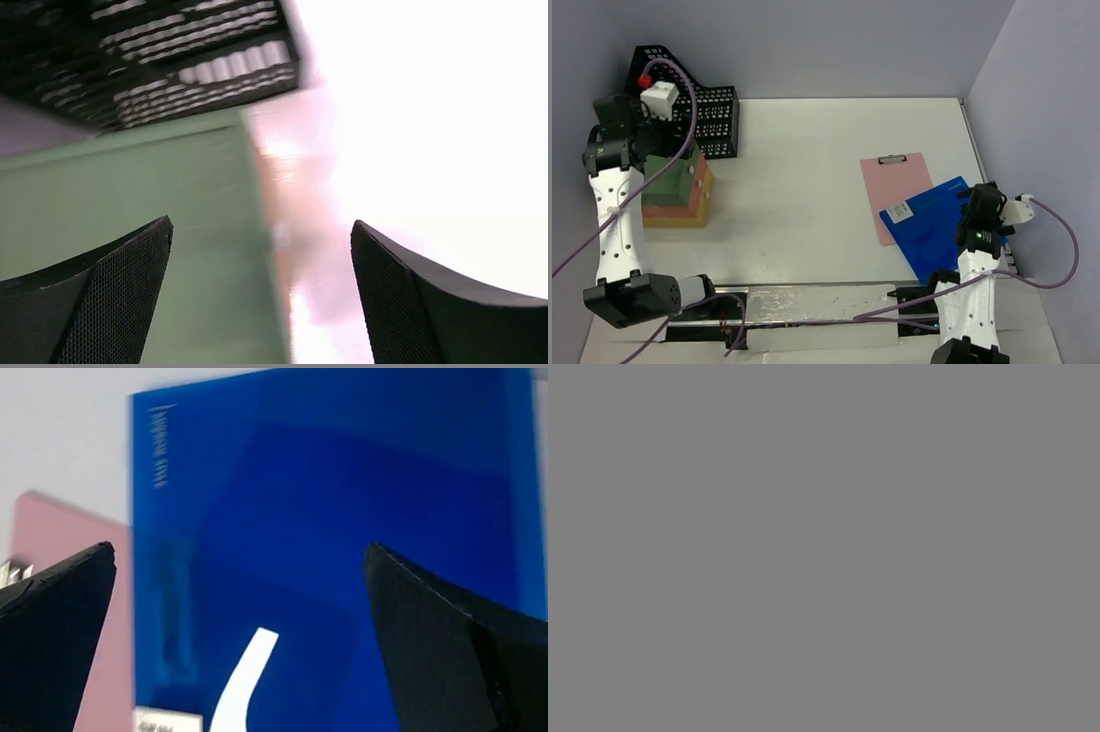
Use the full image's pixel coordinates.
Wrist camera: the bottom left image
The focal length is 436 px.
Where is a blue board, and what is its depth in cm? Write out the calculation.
Pixel: (332, 513)
Opposite edges: (134, 568), (544, 541)
Size in the image = sqrt((544 - 134)**2 + (568 - 541)**2) = 411 px
Physical size ~ 24.3 cm
Distance from the camera = focal length * physical size / size in the image = 436 * 24.3 / 411 = 25.8 cm
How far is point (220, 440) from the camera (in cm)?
27.9
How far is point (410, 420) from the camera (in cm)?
23.1
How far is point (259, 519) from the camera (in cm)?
26.6
